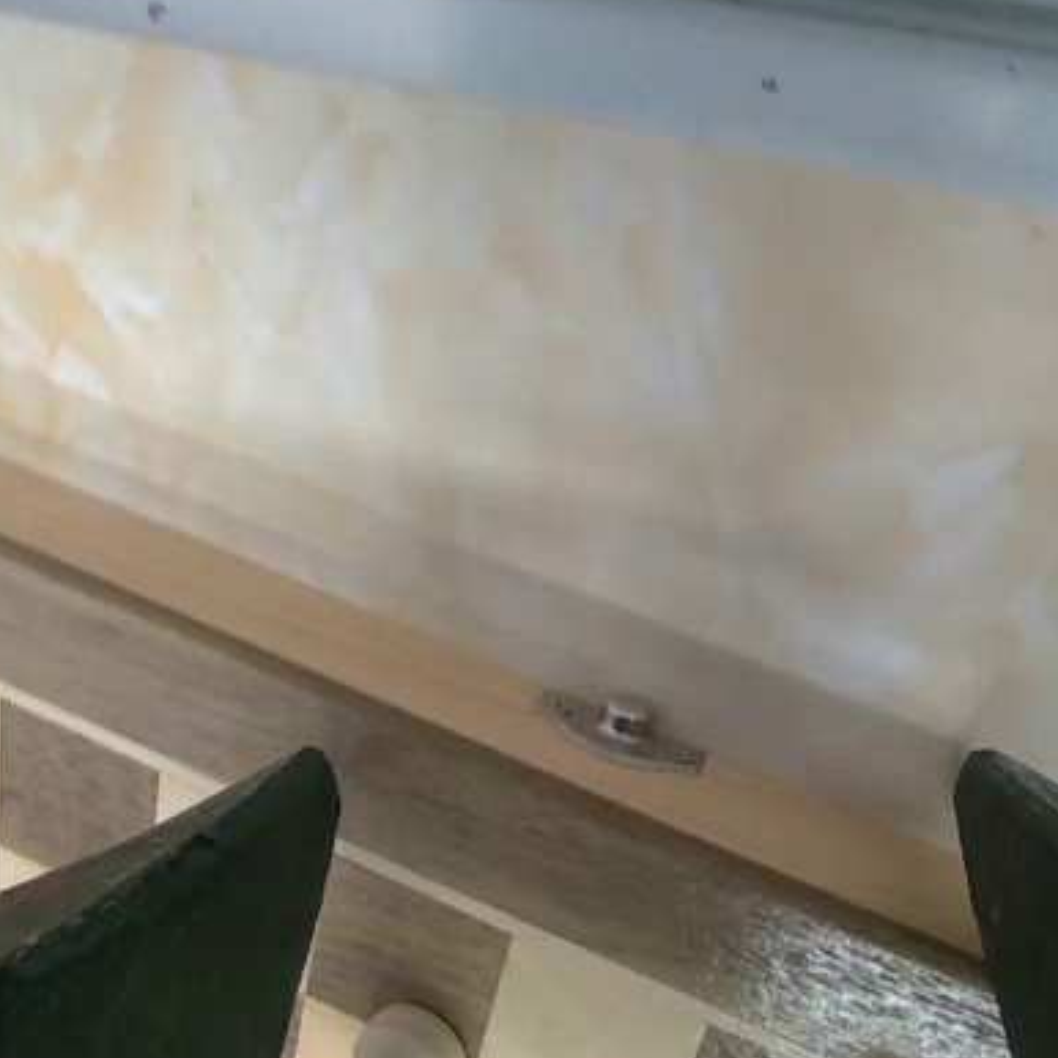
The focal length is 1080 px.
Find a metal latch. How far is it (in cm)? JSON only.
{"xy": [615, 730], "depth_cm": 15.8}
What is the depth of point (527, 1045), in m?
0.16
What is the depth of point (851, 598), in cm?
14.9
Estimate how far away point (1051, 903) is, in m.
0.12
